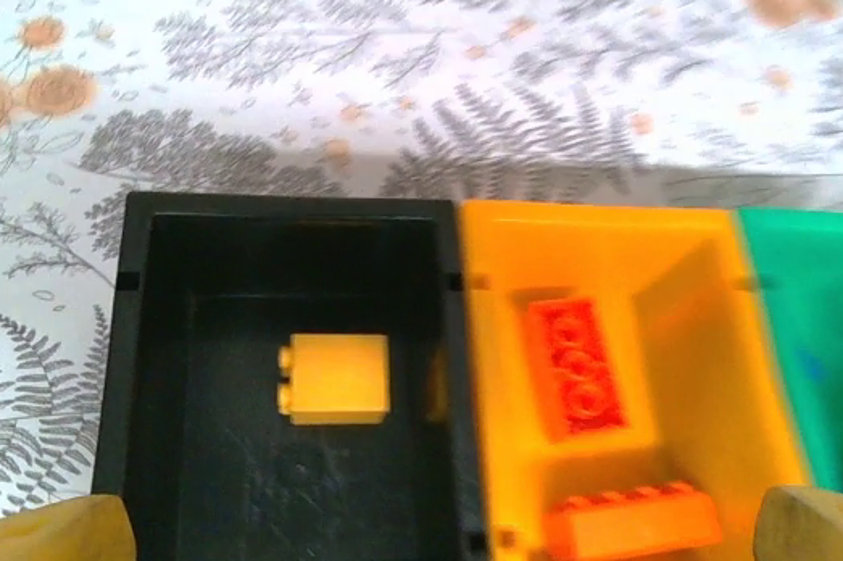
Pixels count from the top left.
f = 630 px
The side of the gripper that the small yellow-orange studded plastic brick at (337, 371) is on is the left.
Counting only the direction the gripper points, the small yellow-orange studded plastic brick at (337, 371) is ahead of the jaw tips by 0.145 m.
